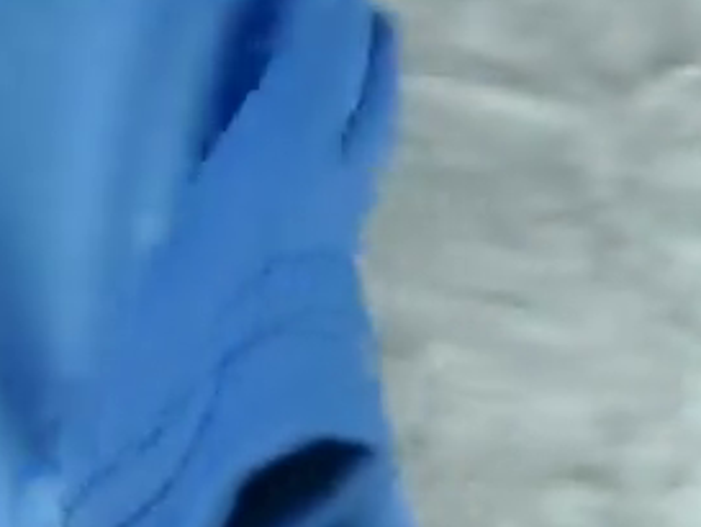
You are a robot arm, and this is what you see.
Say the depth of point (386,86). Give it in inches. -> 5.3 in from the camera.
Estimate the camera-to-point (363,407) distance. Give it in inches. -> The camera is 5.1 in from point (363,407).
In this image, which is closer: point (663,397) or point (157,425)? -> The nearer one is point (157,425).
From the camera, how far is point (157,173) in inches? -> I'd say 5.3 in.
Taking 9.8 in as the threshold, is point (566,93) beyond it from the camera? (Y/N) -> N.
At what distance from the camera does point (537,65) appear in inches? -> Roughly 5.6 in.
